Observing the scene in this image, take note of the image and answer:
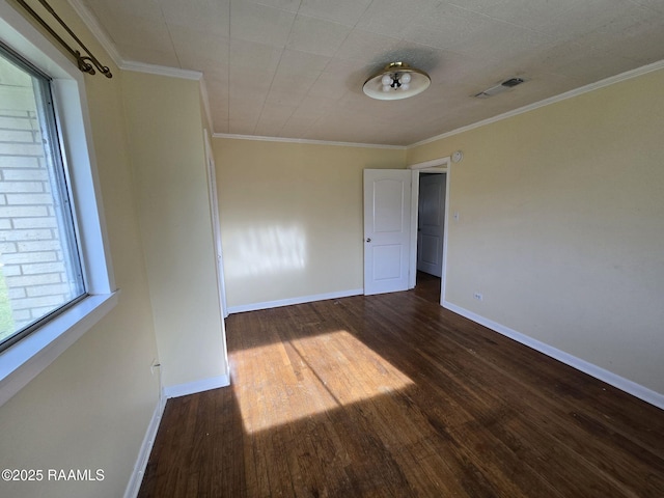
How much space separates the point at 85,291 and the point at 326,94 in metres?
2.07

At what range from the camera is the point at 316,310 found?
3.69m

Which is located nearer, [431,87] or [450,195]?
[431,87]

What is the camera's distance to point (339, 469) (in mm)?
1462

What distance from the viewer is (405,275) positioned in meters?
4.44

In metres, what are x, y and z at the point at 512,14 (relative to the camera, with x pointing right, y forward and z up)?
(0.88, 1.31, 1.14)

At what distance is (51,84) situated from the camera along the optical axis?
1121 millimetres

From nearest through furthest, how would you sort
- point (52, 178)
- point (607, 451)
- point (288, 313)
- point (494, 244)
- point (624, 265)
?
point (52, 178) → point (607, 451) → point (624, 265) → point (494, 244) → point (288, 313)

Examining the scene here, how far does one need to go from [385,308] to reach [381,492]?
2465 millimetres

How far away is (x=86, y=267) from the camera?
125cm

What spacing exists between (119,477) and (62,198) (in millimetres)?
1285

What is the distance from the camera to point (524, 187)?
103 inches

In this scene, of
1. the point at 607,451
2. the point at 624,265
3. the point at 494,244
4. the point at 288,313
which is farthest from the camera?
the point at 288,313

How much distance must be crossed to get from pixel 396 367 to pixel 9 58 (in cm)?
278

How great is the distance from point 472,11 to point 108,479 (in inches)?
105

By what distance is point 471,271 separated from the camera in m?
3.28

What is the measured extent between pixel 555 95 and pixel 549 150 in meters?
0.44

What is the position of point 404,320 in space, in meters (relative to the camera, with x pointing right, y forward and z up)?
(0.90, 3.34, -0.88)

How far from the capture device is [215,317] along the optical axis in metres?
2.07

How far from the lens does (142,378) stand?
1628mm

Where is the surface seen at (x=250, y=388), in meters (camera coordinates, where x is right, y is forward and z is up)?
(-0.65, 2.13, -1.11)

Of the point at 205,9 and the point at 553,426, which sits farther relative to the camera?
the point at 553,426

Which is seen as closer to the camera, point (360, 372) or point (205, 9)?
point (205, 9)
